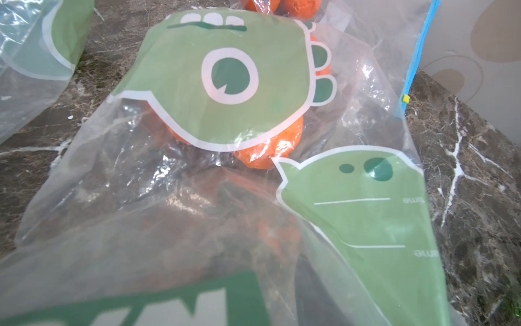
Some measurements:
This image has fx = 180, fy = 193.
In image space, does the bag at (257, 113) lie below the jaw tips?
no
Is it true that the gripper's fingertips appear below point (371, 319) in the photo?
no
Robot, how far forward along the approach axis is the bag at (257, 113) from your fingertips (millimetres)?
79
